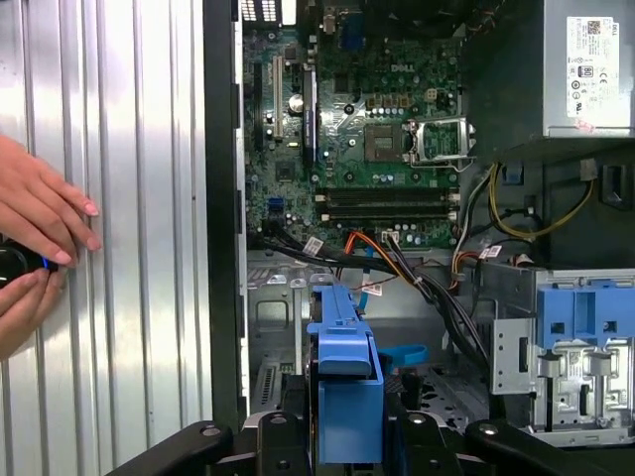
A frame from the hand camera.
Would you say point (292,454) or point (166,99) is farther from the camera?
point (166,99)
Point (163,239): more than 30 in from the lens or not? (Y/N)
N
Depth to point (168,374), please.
18.0 in
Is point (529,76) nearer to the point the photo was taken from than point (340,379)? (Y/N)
N
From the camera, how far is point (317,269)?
16.0 in
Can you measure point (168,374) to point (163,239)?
6.2 in
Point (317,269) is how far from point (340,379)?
10.9 in
